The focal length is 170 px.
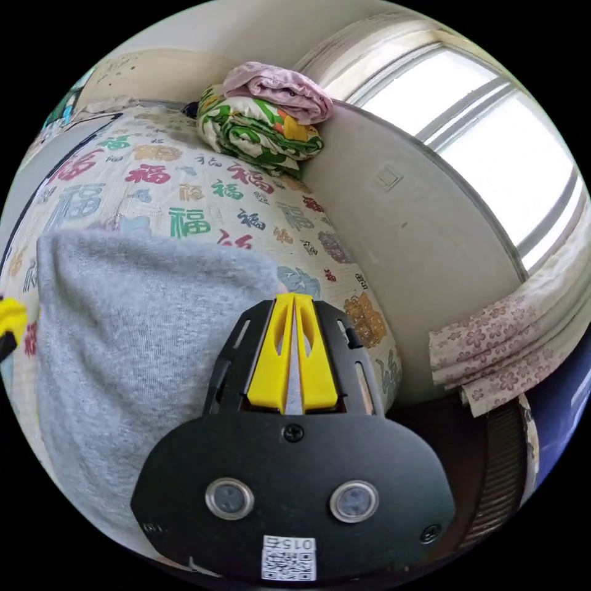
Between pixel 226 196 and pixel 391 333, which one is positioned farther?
pixel 391 333

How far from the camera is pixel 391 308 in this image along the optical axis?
628mm

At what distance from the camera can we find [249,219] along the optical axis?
0.438 meters

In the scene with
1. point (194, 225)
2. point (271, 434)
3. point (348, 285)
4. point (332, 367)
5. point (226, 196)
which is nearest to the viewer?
point (271, 434)

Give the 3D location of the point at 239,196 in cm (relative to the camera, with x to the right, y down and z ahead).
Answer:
(-16.6, -31.6, 46.4)

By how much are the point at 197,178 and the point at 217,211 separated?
0.539 feet

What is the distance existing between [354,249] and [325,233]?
15.2 centimetres

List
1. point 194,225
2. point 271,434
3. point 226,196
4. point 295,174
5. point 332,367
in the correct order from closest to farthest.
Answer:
point 271,434
point 332,367
point 194,225
point 226,196
point 295,174

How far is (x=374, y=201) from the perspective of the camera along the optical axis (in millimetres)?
614

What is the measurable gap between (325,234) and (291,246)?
249 millimetres

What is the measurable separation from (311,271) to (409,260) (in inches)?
15.53

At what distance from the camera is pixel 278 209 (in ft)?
1.845

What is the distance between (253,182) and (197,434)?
2.373 ft

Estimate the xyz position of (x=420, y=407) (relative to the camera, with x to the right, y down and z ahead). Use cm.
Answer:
(45.1, 38.1, 45.1)

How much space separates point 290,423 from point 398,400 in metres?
0.829

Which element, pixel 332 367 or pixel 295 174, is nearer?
pixel 332 367

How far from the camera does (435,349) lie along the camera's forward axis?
1.313 feet

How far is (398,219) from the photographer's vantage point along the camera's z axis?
56.2cm

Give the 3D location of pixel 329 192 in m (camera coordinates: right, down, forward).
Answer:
(0.179, -0.531, 0.759)

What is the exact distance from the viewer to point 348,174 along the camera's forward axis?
0.669 meters

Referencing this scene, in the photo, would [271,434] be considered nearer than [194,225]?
Yes

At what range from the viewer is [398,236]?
572 mm

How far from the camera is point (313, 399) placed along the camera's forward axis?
6.0cm
